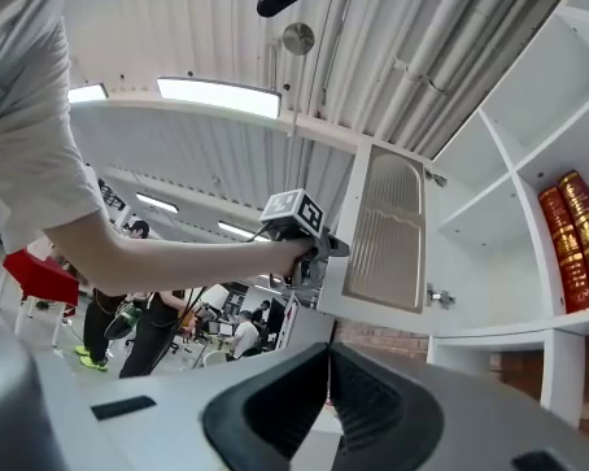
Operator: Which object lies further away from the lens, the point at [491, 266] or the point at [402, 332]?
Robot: The point at [402, 332].
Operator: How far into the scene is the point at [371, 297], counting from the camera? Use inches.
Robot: About 16.1 inches.
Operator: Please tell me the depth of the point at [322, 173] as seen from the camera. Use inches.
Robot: About 92.4 inches.
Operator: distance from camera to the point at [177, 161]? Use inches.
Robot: About 121.6 inches.
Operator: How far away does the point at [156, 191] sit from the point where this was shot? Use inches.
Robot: About 150.6 inches.
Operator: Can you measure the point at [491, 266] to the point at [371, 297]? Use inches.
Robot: About 17.7 inches.
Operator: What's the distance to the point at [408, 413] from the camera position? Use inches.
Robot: About 1.6 inches.
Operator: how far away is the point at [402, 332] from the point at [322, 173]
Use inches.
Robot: About 77.0 inches.
